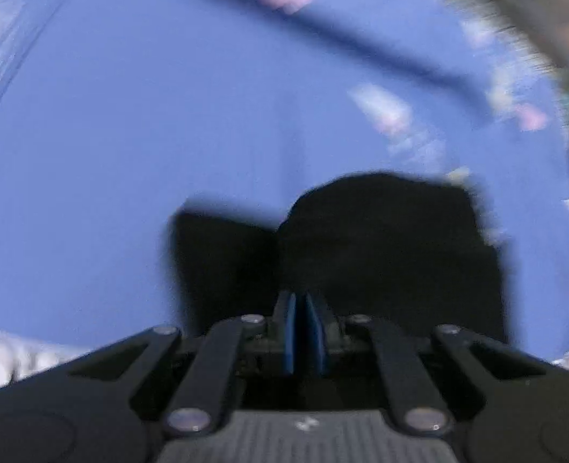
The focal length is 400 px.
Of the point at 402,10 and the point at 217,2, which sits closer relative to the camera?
the point at 217,2

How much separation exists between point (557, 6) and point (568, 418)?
4.699 feet

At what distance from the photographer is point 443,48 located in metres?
0.571

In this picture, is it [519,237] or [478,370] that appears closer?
[478,370]

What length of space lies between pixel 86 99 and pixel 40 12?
0.122 metres

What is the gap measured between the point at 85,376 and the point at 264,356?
0.043m

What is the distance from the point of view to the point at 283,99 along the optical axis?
39.0 centimetres

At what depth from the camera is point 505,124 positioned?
65.5 cm

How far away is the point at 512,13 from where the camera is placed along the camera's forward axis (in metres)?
1.040

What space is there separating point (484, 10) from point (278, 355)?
97.7cm

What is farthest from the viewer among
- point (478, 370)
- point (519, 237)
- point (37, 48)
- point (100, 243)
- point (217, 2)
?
point (519, 237)

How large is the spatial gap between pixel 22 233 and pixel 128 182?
0.083 meters

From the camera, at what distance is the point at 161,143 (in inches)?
11.21

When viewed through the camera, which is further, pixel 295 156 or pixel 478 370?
pixel 295 156

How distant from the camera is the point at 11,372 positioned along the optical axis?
0.159 metres

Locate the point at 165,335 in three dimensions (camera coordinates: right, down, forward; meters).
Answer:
(-0.028, 0.025, 0.089)

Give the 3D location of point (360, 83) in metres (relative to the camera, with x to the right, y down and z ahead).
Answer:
(0.098, -0.193, 0.490)

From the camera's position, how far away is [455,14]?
23.78 inches

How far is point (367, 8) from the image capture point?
1.642ft

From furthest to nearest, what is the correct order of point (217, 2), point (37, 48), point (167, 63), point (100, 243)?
point (217, 2), point (167, 63), point (37, 48), point (100, 243)

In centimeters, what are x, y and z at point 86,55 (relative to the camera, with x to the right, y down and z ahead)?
(-16.9, -14.3, 28.0)

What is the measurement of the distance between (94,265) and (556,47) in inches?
48.99

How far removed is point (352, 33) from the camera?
0.491 m
